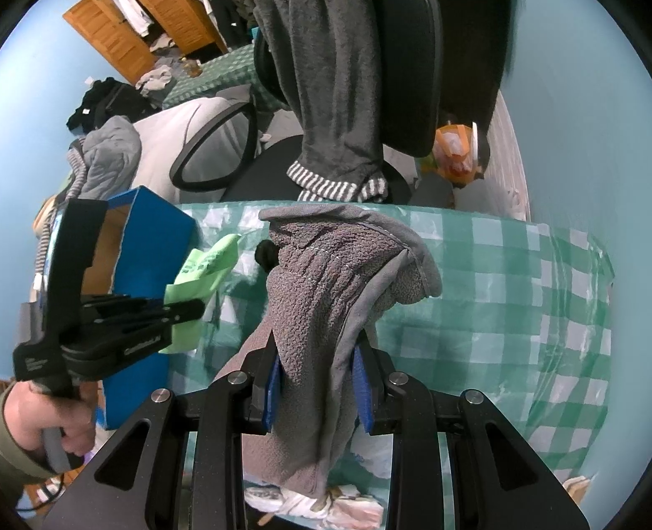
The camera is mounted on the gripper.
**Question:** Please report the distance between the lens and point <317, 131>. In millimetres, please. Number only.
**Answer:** 536

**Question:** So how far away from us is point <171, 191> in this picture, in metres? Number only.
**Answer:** 0.852

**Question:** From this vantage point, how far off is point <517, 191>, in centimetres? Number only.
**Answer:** 48.8

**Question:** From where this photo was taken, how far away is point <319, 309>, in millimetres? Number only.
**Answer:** 97

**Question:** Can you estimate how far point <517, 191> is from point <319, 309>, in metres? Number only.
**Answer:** 0.651

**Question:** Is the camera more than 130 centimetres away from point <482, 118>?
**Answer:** no

